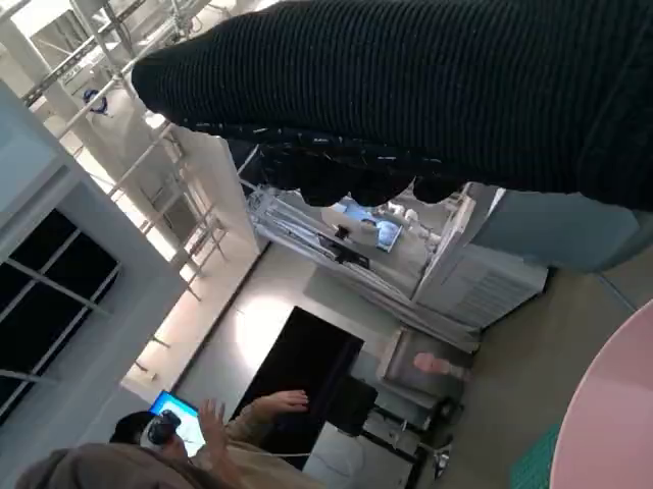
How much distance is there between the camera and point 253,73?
7.8cm

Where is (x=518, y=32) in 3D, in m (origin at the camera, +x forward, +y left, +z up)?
(0.061, -0.029, 0.031)

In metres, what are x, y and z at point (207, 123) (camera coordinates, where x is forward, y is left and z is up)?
(0.086, 0.025, 0.025)

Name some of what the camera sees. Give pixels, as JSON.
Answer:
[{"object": "person", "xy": [173, 427]}]

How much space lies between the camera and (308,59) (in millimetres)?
73

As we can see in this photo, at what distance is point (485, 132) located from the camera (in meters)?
0.067

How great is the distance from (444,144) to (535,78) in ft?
0.053

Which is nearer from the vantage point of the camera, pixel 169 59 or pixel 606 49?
pixel 606 49

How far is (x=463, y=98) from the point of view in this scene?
66mm

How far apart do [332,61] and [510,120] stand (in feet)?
0.103

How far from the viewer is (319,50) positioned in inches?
2.82

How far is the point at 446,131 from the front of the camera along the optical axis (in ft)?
0.226

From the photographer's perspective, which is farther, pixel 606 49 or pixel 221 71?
pixel 221 71

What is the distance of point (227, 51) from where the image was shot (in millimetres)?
80

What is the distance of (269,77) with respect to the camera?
0.253ft

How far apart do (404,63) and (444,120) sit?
0.038 feet
